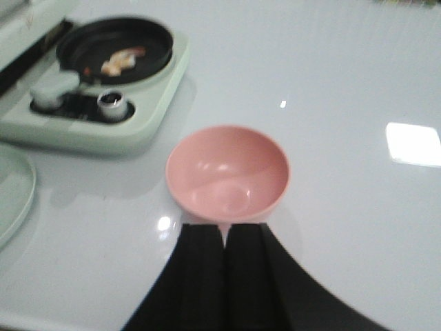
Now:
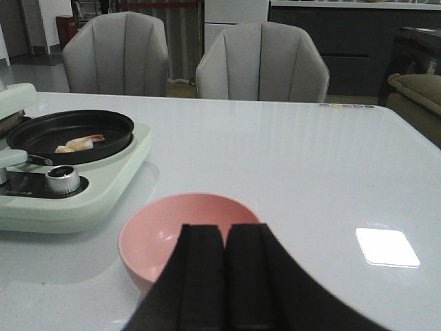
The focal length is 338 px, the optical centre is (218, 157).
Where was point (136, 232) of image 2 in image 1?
[179, 161]
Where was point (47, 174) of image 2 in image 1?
[99, 100]
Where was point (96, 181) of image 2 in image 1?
[141, 107]
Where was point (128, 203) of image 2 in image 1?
[170, 121]
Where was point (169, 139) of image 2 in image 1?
[209, 46]
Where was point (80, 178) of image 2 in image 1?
[127, 104]
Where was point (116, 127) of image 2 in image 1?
[155, 38]
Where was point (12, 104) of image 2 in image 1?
[52, 15]
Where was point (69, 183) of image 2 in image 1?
[119, 111]
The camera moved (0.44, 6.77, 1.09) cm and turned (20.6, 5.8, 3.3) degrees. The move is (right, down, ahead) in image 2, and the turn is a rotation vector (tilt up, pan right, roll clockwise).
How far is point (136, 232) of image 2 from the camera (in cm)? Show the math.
Same point in image 1: (179, 161)
Lens distortion: small
With the camera's turn undone = (179, 161) rotated by (-20.6, -5.8, -3.3) degrees = (143, 294)
Parallax in y = 294 - 232 = 62 px
Pixels from centre = 294 - 157 = 137 px
Depth = (focal length * move down - pixels from centre * move ahead) / parallax = (338 * 6.77 - 137 * 1.09) / 62 = (2288.26 - 149.33) / 62 = 2138.93 / 62 = 34.5 cm
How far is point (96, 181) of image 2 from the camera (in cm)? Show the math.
Same point in image 1: (141, 107)
Lens distortion: small
With the camera's turn undone = (141, 107) rotated by (-20.6, -5.8, -3.3) degrees = (103, 236)
Parallax in y = 236 - 181 = 55 px
Pixels from centre = 236 - 157 = 79 px
Depth = (focal length * move down - pixels from centre * move ahead) / parallax = (338 * 6.77 - 79 * 1.09) / 55 = (2288.26 - 86.11) / 55 = 2202.15 / 55 = 40.0 cm
